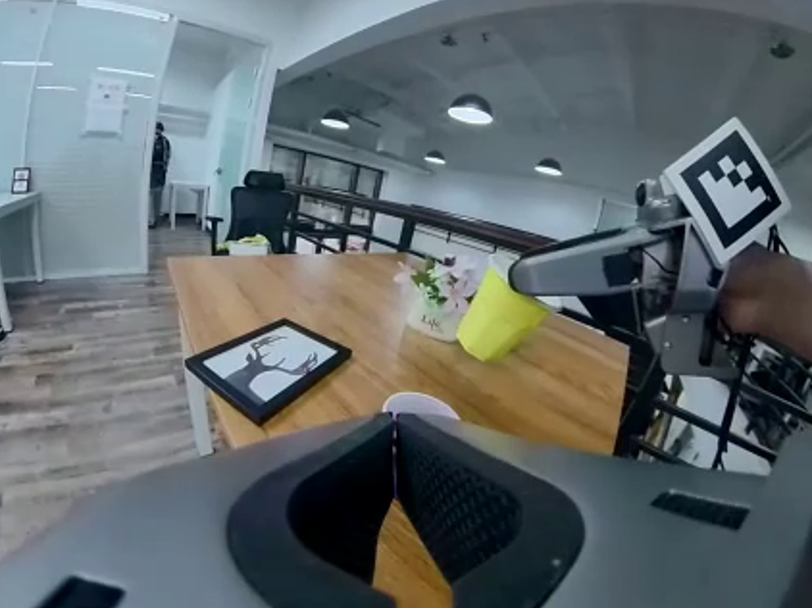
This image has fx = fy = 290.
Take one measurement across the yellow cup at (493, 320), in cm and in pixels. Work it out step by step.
True size: about 5.5 cm
Edge pixels: (470, 302), (522, 342)
Size in pixels = sqrt((522 - 470)^2 + (342 - 302)^2) = 66 px
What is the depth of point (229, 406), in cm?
31.4
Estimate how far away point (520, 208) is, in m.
5.27
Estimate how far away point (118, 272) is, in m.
2.14
